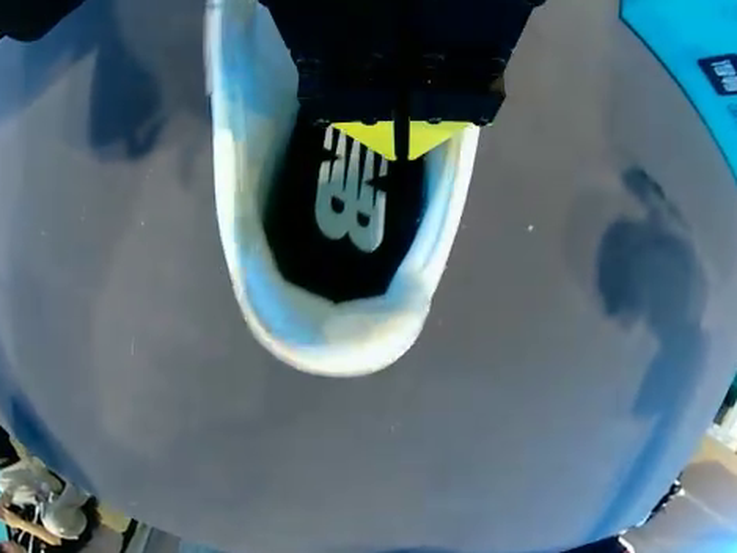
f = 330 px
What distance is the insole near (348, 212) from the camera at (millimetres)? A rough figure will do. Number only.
131
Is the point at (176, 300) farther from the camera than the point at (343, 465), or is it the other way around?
point at (343, 465)
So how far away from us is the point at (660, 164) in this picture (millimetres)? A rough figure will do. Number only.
205
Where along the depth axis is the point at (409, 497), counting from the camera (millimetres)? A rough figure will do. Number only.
243
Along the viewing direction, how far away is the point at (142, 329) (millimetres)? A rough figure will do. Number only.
184
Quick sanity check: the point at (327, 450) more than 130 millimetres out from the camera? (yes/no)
yes
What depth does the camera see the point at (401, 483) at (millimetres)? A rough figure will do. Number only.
237
